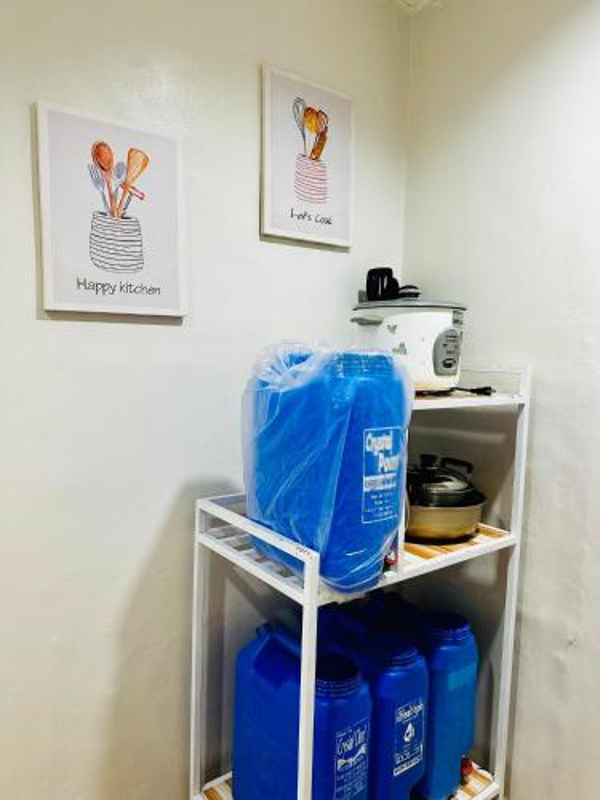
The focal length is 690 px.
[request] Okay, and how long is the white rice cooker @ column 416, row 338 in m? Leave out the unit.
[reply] 0.25
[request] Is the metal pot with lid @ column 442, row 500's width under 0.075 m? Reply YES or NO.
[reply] NO
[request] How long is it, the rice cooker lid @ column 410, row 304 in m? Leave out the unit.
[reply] 0.24
